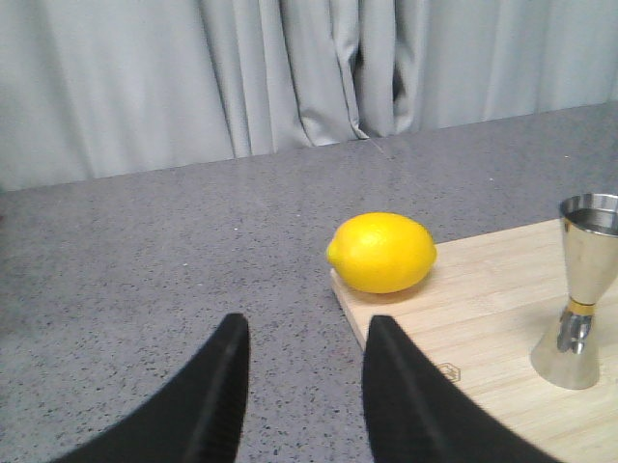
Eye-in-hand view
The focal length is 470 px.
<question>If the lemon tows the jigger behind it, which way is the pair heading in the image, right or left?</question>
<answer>left</answer>
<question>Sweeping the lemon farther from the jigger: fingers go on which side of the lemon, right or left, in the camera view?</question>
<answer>right</answer>
